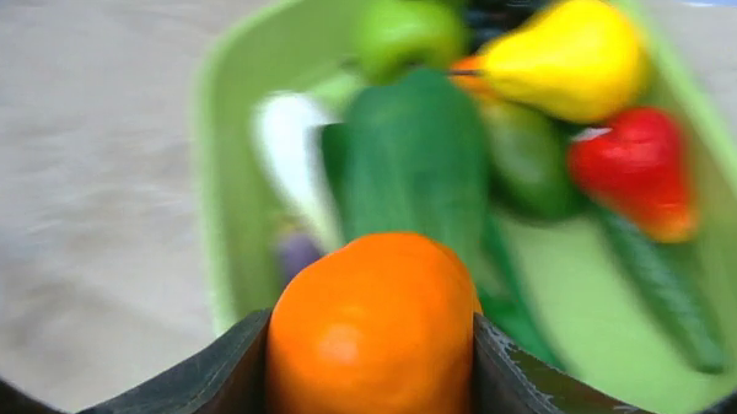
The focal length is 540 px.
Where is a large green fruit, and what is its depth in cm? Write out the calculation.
Location: (409, 33)
Opposite edges: (356, 43), (461, 18)
Size in pixels = √((461 − 356)² + (43 − 18)²) = 108 px
True size ≈ 7.3 cm
Depth = focal length × true size ÷ size in pixels = 540 × 7.3 ÷ 108 = 36.5 cm
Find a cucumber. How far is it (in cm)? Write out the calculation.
Location: (670, 294)
Opposite edges: (610, 210), (723, 370)
Size in pixels = √((723 − 610)² + (370 − 210)²) = 196 px
True size ≈ 9.8 cm
Depth = focal length × true size ÷ size in pixels = 540 × 9.8 ÷ 196 = 27.0 cm
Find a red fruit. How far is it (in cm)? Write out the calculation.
Location: (627, 154)
Opposite edges: (619, 114), (639, 226)
Size in pixels = √((639 − 619)² + (226 − 114)²) = 114 px
True size ≈ 6.2 cm
Depth = focal length × true size ÷ size in pixels = 540 × 6.2 ÷ 114 = 29.4 cm
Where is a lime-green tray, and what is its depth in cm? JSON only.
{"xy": [283, 49], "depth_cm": 40.6}
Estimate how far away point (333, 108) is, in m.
0.415
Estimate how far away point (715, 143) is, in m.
0.266
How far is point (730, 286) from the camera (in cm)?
27.4
